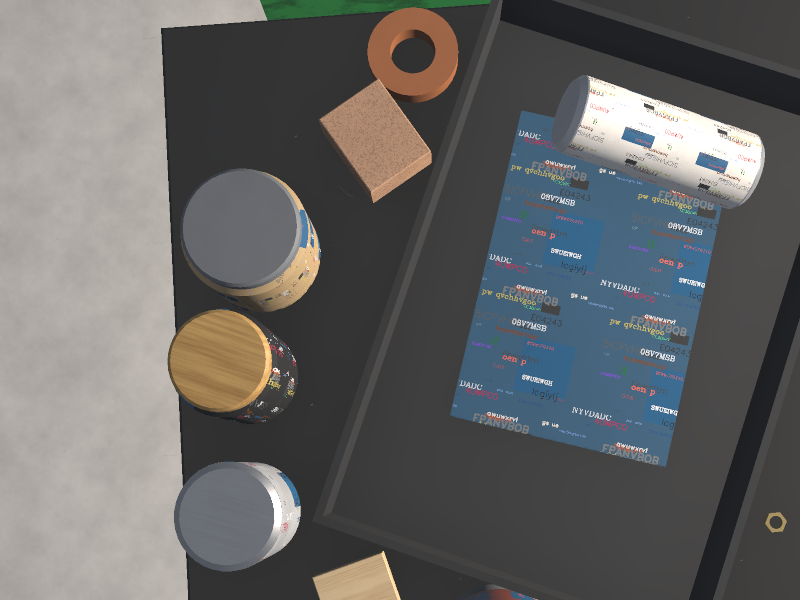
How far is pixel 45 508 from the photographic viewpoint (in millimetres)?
1856

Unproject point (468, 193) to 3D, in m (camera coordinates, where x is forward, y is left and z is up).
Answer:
(0.971, -0.048, 0.075)

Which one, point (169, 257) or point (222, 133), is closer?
point (222, 133)

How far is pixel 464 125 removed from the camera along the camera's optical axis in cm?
97.7

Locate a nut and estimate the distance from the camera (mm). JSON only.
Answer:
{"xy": [779, 527], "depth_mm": 935}

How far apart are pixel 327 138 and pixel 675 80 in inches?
9.89

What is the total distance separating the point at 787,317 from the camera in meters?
0.919

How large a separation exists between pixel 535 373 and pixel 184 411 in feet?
0.807

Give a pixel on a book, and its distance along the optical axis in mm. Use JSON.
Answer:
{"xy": [585, 304], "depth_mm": 945}

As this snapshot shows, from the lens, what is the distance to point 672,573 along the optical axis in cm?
93.5

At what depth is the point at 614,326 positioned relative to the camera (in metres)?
0.943

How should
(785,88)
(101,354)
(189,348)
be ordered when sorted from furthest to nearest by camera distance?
(101,354), (785,88), (189,348)

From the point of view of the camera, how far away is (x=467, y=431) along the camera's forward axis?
3.119 feet

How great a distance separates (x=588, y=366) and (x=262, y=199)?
25.4 centimetres

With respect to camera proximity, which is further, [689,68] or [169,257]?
[169,257]

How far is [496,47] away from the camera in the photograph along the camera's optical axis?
3.227 feet

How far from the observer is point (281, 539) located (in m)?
0.863

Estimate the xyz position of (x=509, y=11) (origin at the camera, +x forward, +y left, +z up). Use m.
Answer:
(0.961, -0.077, 0.202)

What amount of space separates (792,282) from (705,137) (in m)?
0.125
